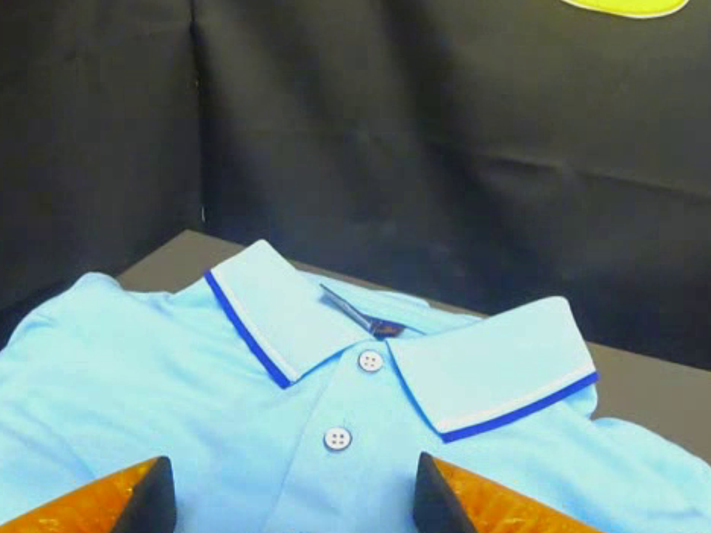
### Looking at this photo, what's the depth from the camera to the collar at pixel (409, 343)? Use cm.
19.8cm.

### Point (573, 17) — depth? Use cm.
58.2cm.

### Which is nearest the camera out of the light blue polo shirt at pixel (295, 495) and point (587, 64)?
The light blue polo shirt at pixel (295, 495).

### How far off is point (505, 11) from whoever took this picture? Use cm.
60.9cm.

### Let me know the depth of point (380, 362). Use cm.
19.2cm.

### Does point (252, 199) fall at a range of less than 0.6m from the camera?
No.

